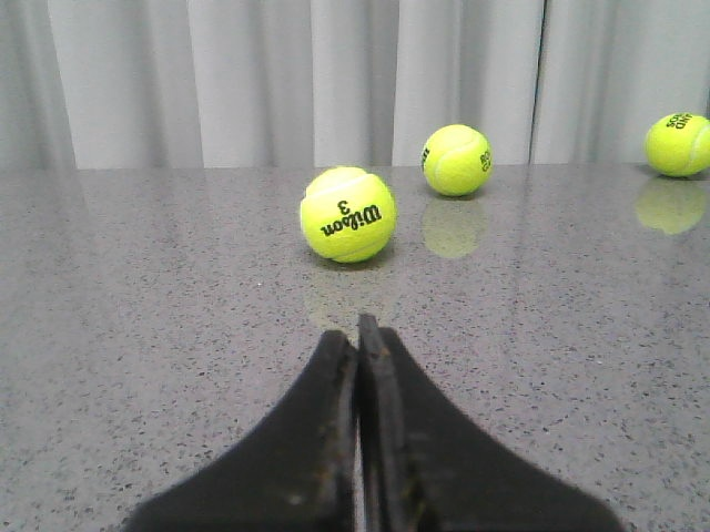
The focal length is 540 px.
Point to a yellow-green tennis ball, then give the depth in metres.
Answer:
[347,214], 0.377 metres

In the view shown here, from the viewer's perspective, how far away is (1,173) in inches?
28.06

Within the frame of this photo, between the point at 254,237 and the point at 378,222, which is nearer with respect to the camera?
the point at 378,222

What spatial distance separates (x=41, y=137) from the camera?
0.689 m

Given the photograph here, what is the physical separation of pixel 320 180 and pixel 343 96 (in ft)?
0.882

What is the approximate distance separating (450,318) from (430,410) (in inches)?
10.00

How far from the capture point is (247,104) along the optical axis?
25.84 inches

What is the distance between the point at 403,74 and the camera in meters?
0.627

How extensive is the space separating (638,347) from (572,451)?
9.7 centimetres

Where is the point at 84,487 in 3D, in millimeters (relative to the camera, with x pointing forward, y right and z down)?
(218, -108, 98)

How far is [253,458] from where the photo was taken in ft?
0.226

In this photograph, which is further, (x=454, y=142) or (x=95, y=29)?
(x=95, y=29)

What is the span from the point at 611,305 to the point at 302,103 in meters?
0.439

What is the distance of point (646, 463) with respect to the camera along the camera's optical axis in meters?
0.217

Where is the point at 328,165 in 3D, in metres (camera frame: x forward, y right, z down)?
(0.675, -0.034, -0.094)

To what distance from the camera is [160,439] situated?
240 mm

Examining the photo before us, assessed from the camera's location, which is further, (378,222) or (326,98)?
(326,98)

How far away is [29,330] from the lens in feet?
1.104
